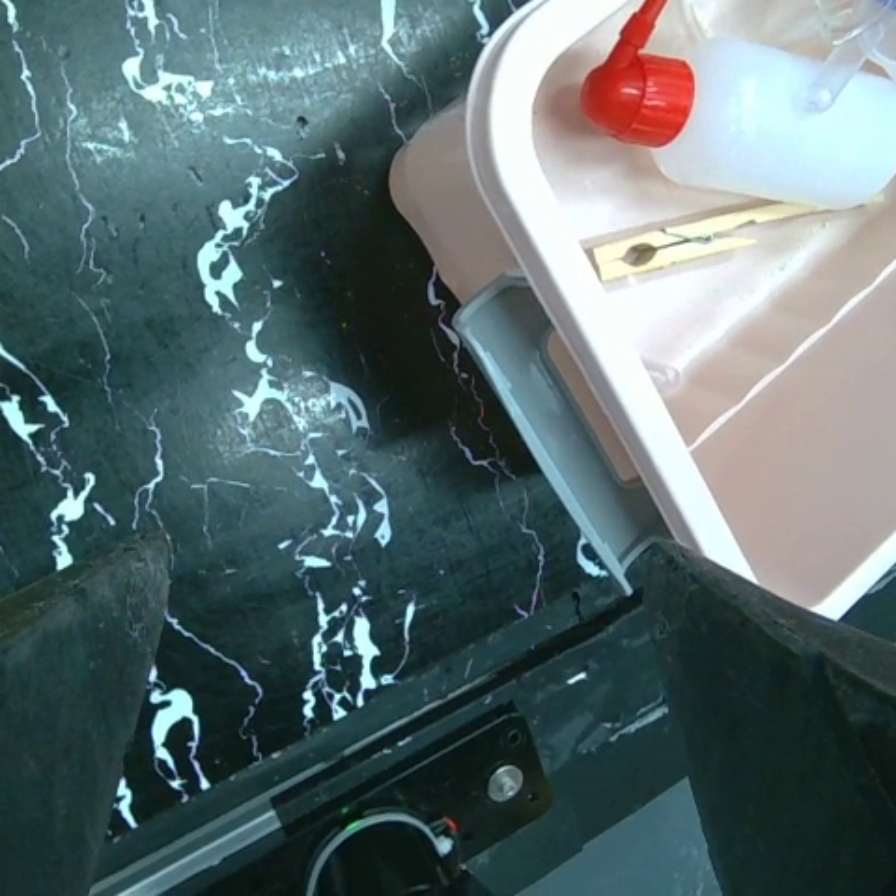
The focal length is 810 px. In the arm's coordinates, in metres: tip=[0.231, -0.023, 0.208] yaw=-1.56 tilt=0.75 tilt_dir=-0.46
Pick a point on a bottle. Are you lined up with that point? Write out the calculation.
Bottle: at (712, 107)
Spot straight below the gripper: (219, 402)
Gap right in the image ≈ 0.188 m
Gap up in the image ≈ 0.115 m
Image right, in the arm's axes = (cos(yaw), sin(yaw)) = (cos(-1.56), sin(-1.56)) = (0.011, -1.000)
Image up, in the arm's axes = (-sin(yaw), cos(yaw)) = (1.000, 0.011)
Move = gap right · image right + gap up · image up = 0.188 · (0.011, -1.000) + 0.115 · (1.000, 0.011) = (0.117, -0.187) m
Target = tip + move = (0.231, -0.023) + (0.117, -0.187) = (0.348, -0.210) m
Length of the move = √(0.117² + (-0.187)²) = 0.221 m
Lined up (within 0.02 m)? 0.221 ≥ 0.02, so no
